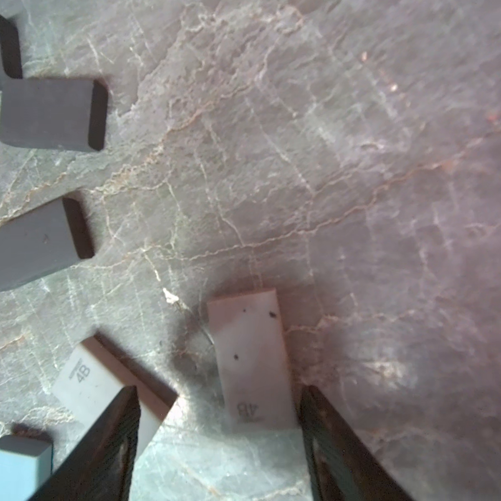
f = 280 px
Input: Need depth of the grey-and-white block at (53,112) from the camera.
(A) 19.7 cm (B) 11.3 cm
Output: (B)
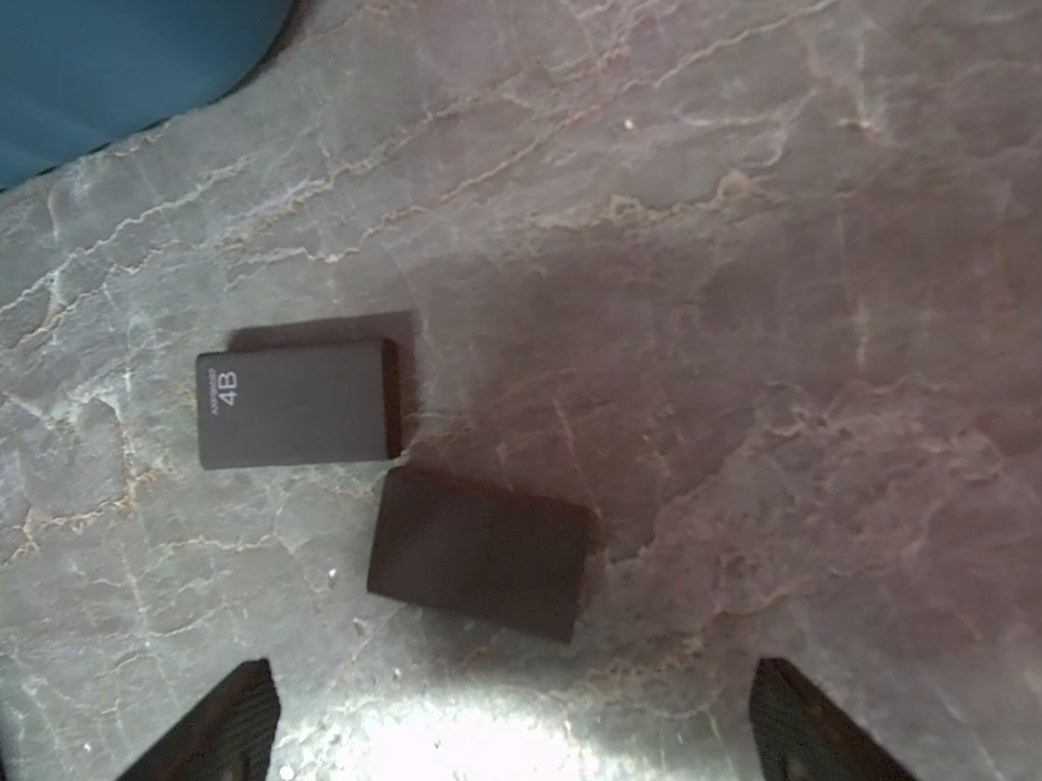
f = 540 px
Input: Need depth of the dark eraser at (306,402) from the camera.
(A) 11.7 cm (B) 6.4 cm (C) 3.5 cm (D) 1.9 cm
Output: (A)
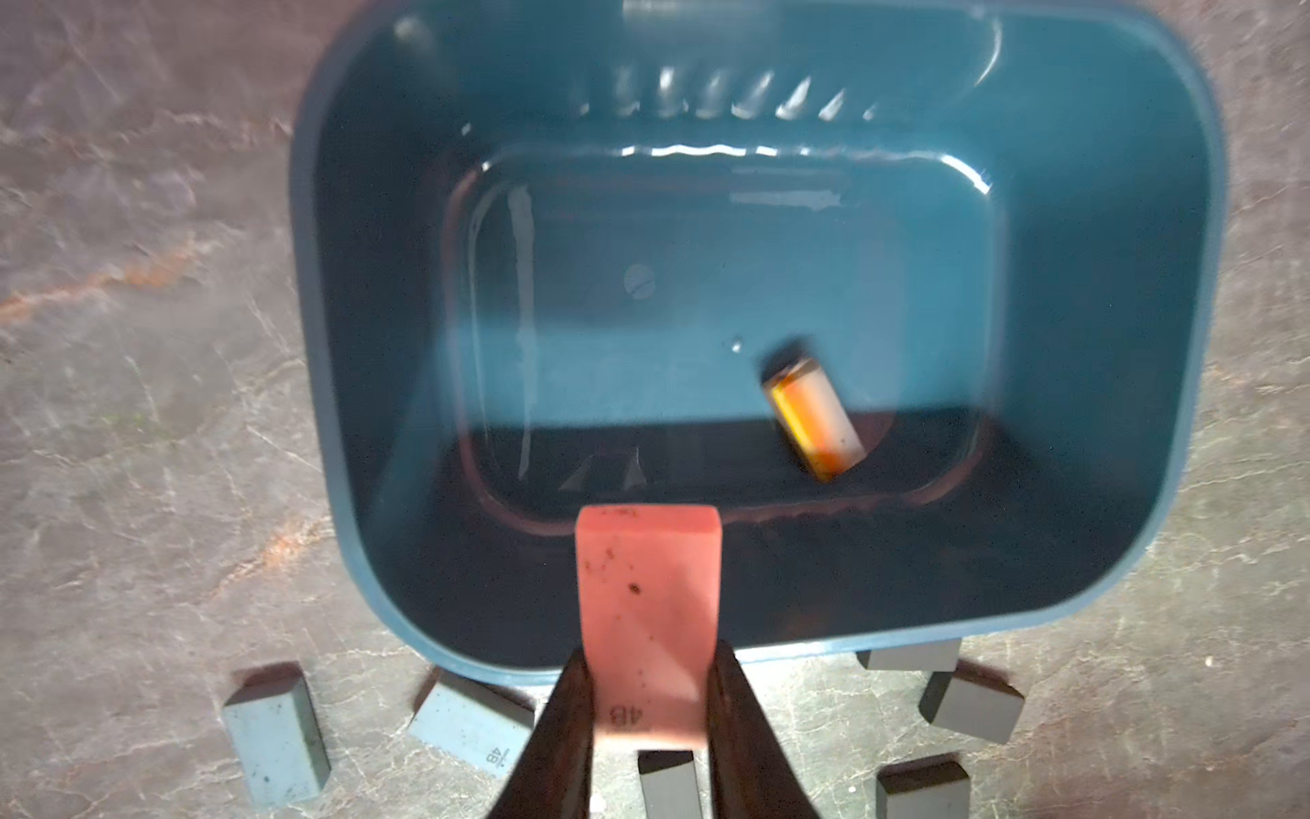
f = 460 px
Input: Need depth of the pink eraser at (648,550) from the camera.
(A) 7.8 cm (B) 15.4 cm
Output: (A)
